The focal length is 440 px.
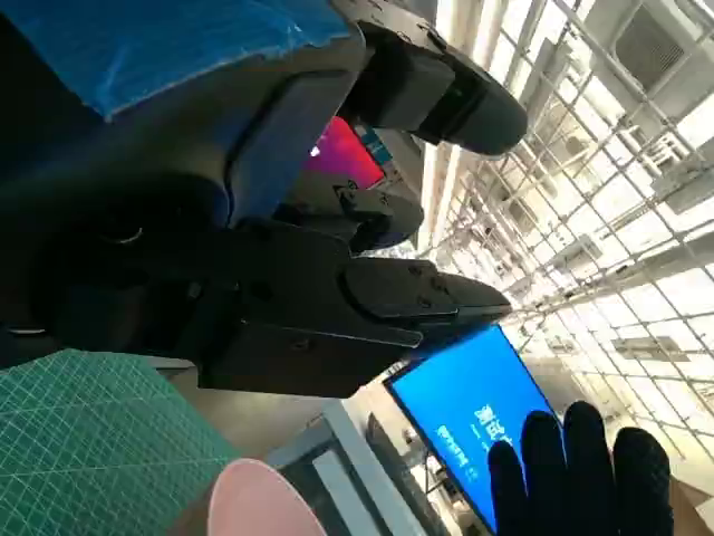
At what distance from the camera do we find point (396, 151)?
4.315m

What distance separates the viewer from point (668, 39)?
228.1cm

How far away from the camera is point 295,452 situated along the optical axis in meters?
1.055

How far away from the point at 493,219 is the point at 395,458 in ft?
13.111

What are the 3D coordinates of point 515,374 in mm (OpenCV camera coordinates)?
(398, 257, 1083)

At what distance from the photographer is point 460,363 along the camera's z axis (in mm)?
1067

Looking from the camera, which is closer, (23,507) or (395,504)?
(23,507)

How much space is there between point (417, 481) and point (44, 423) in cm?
98.2

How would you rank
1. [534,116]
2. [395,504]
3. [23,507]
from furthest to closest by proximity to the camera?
[534,116] > [395,504] > [23,507]

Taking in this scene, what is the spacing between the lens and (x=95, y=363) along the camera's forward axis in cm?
37.0

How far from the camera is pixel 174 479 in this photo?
37.5 cm

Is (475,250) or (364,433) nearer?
(364,433)

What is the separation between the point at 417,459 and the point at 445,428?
16.2cm

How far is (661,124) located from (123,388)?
316.9 cm

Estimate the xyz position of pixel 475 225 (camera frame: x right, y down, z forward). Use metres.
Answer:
(1.299, -0.496, 4.728)

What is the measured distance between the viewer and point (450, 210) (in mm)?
4673

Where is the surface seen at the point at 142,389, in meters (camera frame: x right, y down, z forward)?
(-0.201, 0.111, 0.410)

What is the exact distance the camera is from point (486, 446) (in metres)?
1.084

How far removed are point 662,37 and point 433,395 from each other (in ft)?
8.021

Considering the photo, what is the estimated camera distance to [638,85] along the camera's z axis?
8.413ft

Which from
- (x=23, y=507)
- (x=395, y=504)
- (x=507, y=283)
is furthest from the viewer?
(x=507, y=283)

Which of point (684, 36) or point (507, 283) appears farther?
point (507, 283)

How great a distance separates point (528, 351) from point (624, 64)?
10.407 feet
